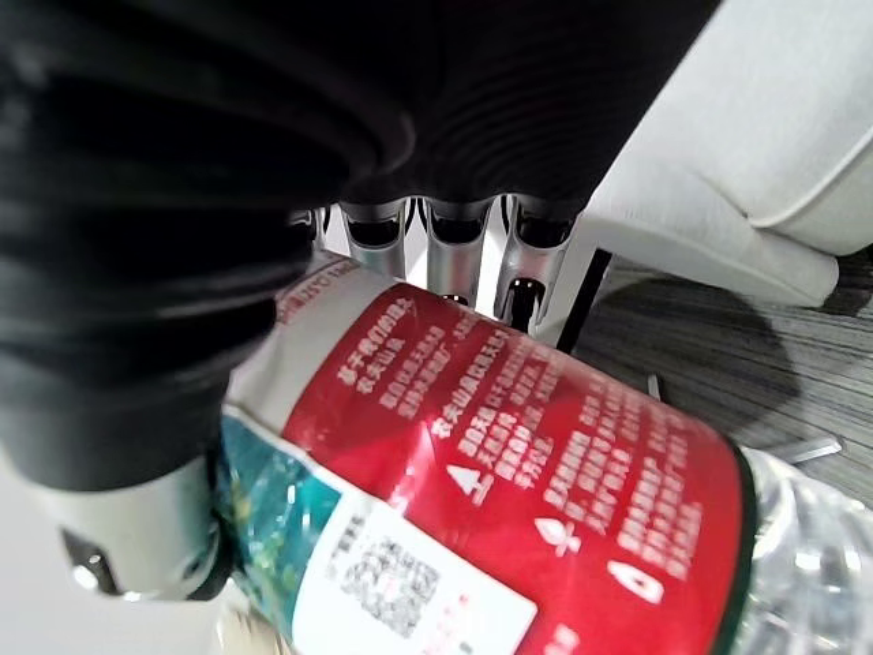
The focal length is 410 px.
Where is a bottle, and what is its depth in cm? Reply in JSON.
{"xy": [441, 485], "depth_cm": 7.0}
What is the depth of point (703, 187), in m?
0.381
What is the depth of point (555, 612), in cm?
6.4
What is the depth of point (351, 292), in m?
0.086
